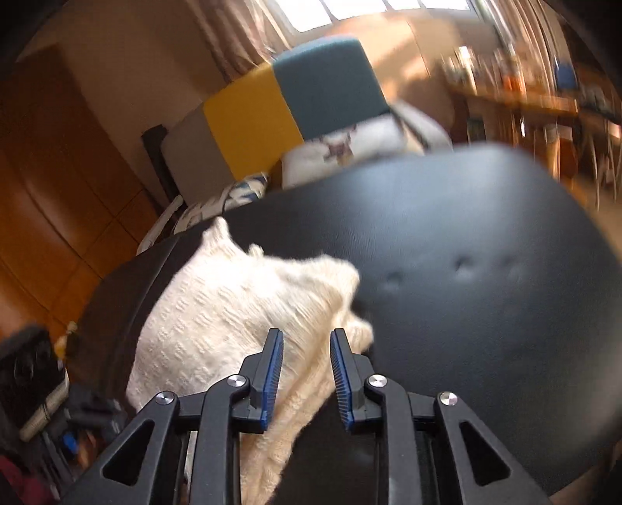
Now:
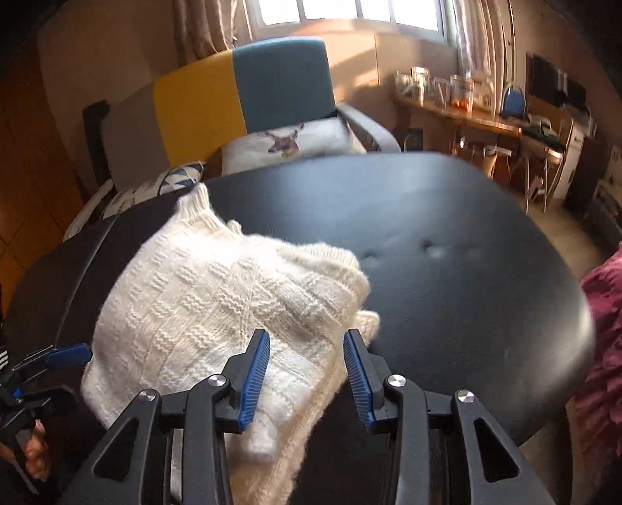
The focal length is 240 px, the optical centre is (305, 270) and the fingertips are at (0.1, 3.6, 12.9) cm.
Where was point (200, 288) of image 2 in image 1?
[209, 308]
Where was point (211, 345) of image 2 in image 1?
[208, 350]
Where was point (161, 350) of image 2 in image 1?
[178, 357]
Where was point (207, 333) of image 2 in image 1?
[208, 341]
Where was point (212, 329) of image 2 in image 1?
[212, 338]
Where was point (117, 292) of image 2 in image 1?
[154, 314]
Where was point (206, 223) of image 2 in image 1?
[224, 251]
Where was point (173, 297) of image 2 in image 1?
[190, 316]
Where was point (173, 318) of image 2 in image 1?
[187, 331]
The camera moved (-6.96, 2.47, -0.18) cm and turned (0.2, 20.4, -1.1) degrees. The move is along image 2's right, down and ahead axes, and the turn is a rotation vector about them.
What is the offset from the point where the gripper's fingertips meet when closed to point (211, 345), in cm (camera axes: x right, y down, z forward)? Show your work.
Same point in image 1: (208, 350)
Lens distortion: too large to triangulate
Depth by eye ≈ 11.7 cm
Right of the camera ≈ -5.1 cm
Down from the camera ≈ 4.0 cm
From the fingertips = (right, down, depth) − fingertips = (-5.1, 4.0, 11.7) − (0.1, 3.6, 12.9) = (-5.2, 0.4, -1.2) cm
Would closing now pinch that exact spot? no
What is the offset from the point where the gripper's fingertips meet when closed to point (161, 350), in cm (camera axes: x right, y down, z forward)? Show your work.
Same point in image 1: (178, 357)
Lens distortion: too large to triangulate
Depth by eye ≈ 11.0 cm
Right of the camera ≈ -8.0 cm
Down from the camera ≈ 4.4 cm
From the fingertips = (right, down, depth) − fingertips = (-8.0, 4.4, 11.0) − (0.1, 3.6, 12.9) = (-8.1, 0.8, -1.9) cm
Would closing now pinch that exact spot? no
